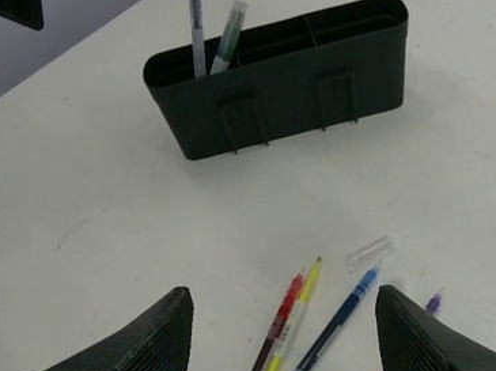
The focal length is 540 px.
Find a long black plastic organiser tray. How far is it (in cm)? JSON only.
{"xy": [325, 67], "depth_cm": 47.6}
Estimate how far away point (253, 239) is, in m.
0.479
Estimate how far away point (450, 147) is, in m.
0.500
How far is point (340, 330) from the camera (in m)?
0.417
